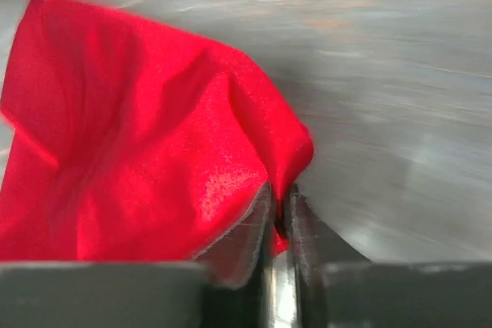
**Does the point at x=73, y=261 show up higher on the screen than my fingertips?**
No.

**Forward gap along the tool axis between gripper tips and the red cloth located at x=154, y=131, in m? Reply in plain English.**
It's 0.084 meters.

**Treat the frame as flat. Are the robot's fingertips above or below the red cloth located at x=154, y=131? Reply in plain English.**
In the frame, the robot's fingertips are below the red cloth located at x=154, y=131.

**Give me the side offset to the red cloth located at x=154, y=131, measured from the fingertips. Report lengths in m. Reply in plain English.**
Looks like 0.081 meters to the left.

